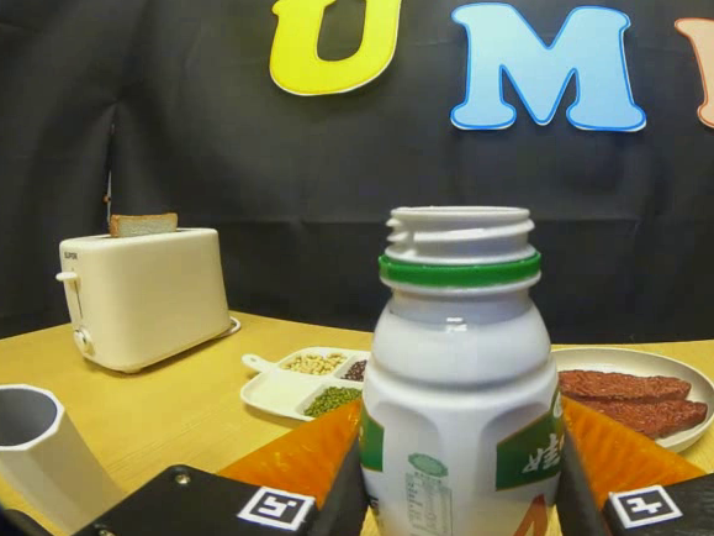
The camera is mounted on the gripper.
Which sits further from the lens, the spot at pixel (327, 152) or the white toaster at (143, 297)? the spot at pixel (327, 152)
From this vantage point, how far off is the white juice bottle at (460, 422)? 9 centimetres
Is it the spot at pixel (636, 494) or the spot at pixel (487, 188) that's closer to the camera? the spot at pixel (636, 494)
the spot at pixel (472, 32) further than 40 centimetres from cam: yes
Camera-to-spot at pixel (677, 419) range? 22 centimetres
